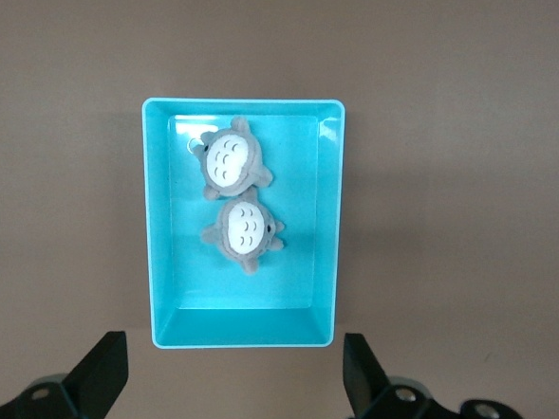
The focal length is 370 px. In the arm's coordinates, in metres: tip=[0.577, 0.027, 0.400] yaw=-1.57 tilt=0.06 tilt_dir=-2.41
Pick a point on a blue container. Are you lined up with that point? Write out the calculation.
Blue container: pixel (208, 305)
Where the gripper would land: (240, 228)
Gap right in the picture: about -0.055 m
Gap up in the picture: about -0.135 m
Picture right, in the arm's axes = (cos(yaw), sin(yaw)) = (cos(-1.57), sin(-1.57)) = (0.001, -1.000)
Picture up, in the arm's axes = (-sin(yaw), cos(yaw)) = (1.000, 0.001)
Move = gap right * picture right + gap up * picture up = -0.055 * (0.001, -1.000) + (-0.135) * (1.000, 0.001) = (-0.135, 0.055) m
New position = tip + move = (0.577, 0.027) + (-0.135, 0.055) = (0.442, 0.082) m
Length of the move = sqrt((-0.135)^2 + 0.055^2) = 0.146 m
Lined up (within 0.02 m)? 0.146 >= 0.02, so no
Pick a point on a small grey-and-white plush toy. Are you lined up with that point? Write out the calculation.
Small grey-and-white plush toy: pixel (229, 154)
Where the gripper would land: (240, 228)
Gap right in the picture: about -0.013 m
Gap up in the picture: about 0.098 m
Picture right, in the arm's axes = (cos(yaw), sin(yaw)) = (cos(-1.57), sin(-1.57)) = (0.001, -1.000)
Picture up, in the arm's axes = (-sin(yaw), cos(yaw)) = (1.000, 0.001)
Move = gap right * picture right + gap up * picture up = -0.013 * (0.001, -1.000) + 0.098 * (1.000, 0.001) = (0.098, 0.013) m
New position = tip + move = (0.577, 0.027) + (0.098, 0.013) = (0.675, 0.040) m
Length of the move = sqrt(0.098^2 + 0.013^2) = 0.099 m
Lined up (within 0.02 m)? 0.099 >= 0.02, so no
